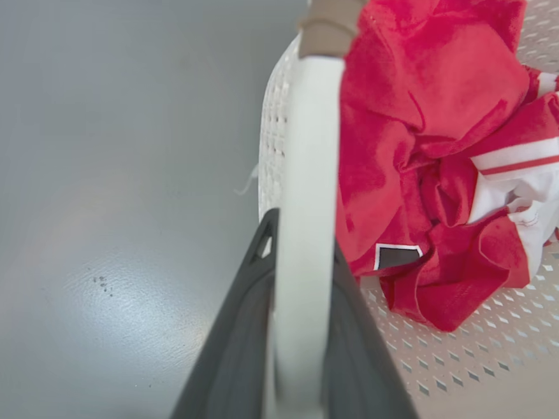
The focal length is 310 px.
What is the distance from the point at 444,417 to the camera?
170 millimetres

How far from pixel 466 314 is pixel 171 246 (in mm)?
202

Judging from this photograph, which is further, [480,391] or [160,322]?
[160,322]

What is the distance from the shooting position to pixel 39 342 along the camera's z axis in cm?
20.8

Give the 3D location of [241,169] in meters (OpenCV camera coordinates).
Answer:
(-0.026, -0.028, 0.221)

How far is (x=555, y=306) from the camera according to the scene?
0.212m

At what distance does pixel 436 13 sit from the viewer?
5.18 inches

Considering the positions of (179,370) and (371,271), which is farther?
(179,370)

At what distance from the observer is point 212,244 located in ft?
0.751

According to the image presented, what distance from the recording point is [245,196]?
0.744 ft

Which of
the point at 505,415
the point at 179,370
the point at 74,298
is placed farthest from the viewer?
the point at 179,370

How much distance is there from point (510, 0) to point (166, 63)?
0.185 m

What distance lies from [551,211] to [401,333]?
125 mm

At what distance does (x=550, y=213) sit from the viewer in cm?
19.4

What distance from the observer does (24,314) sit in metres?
0.199

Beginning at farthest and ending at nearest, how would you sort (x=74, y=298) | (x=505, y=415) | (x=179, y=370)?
(x=179, y=370) > (x=74, y=298) > (x=505, y=415)

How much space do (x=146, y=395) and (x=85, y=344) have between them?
0.069 meters

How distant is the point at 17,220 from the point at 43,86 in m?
0.081

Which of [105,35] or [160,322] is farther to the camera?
[160,322]

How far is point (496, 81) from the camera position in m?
0.140

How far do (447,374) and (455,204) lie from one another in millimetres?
106

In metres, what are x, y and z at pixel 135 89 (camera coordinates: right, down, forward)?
(-0.087, -0.073, 0.185)

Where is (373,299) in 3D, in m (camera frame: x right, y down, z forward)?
(0.066, 0.064, 0.221)
